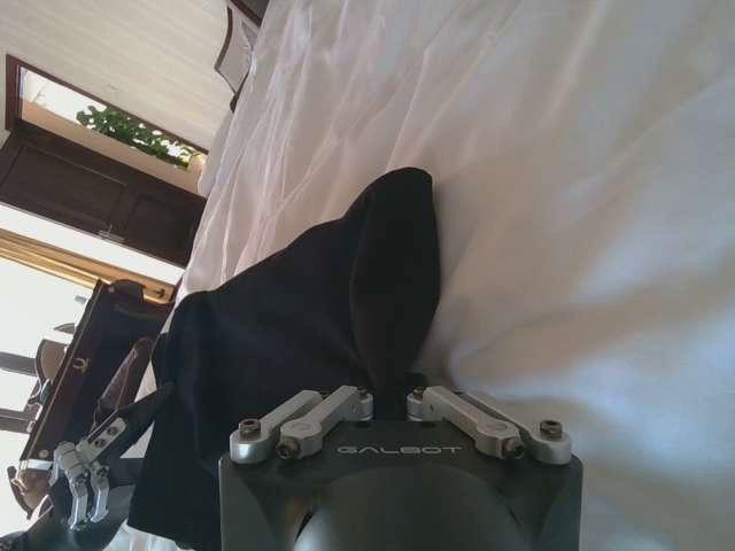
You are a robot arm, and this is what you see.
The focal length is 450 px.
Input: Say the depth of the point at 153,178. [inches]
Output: 189.8 in
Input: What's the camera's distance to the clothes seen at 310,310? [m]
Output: 0.251 m
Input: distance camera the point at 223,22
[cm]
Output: 334.2 cm
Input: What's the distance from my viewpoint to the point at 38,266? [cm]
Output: 463.5 cm
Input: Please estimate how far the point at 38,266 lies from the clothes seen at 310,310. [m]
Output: 5.513 m
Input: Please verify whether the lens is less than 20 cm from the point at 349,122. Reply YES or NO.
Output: NO
